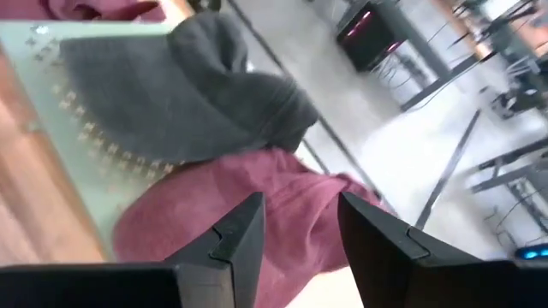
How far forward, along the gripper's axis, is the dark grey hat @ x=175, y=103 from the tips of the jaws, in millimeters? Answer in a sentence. In the gripper's forward direction, the gap from the tips to the dark grey hat @ x=175, y=103 measures 125 millimeters.
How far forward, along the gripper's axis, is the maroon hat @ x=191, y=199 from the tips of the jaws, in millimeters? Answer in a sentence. In the gripper's forward direction, the gap from the tips to the maroon hat @ x=191, y=199 measures 84 millimeters.
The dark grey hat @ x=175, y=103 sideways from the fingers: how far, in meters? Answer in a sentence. The lateral shift required before the jaws line up with the dark grey hat @ x=175, y=103 is 0.093 meters to the left.
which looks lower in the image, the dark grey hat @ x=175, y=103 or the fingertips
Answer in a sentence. The fingertips are lower in the image.
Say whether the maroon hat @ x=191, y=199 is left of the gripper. yes
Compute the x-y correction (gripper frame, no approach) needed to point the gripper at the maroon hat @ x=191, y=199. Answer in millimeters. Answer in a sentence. To line the gripper up with the maroon hat @ x=191, y=199 in its own frame, it should move 76 millimeters to the left and 48 millimeters down.
